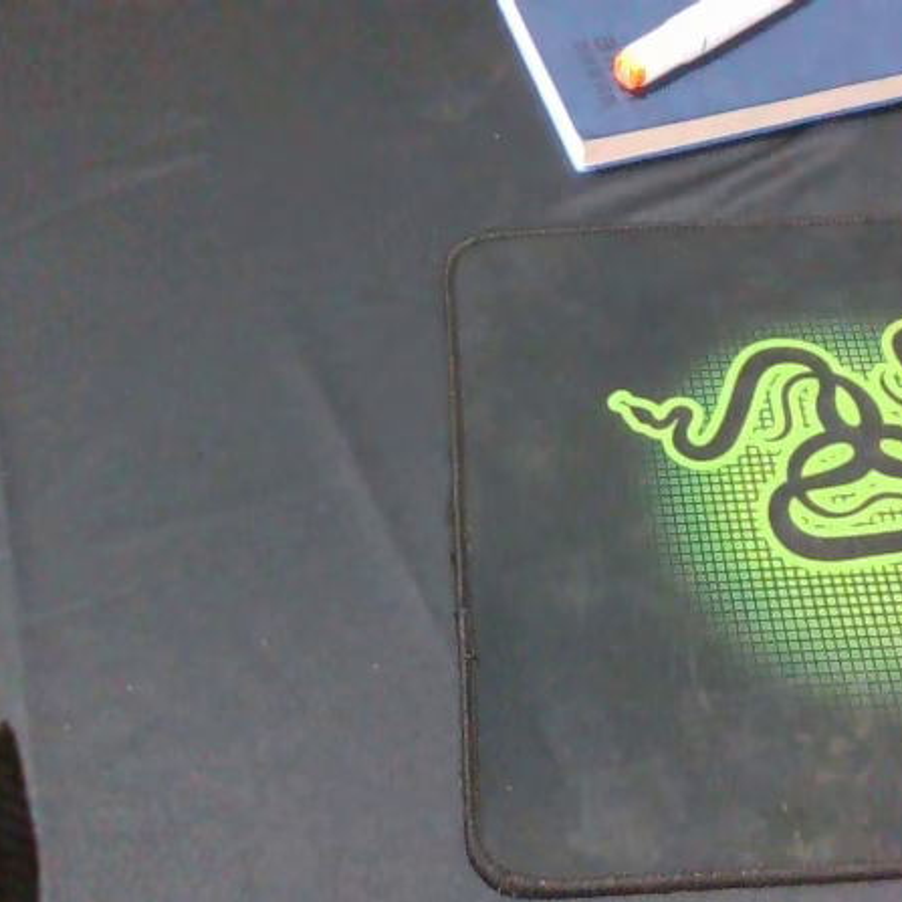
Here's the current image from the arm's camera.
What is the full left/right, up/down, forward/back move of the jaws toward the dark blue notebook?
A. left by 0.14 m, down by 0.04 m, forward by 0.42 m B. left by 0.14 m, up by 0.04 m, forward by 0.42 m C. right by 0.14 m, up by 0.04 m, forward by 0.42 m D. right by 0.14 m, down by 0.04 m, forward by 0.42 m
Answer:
C.
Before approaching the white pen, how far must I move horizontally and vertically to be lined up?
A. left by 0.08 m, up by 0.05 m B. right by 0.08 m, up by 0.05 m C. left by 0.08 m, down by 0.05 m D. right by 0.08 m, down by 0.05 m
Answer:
B.
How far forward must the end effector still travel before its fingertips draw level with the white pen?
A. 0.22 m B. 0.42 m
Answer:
B.
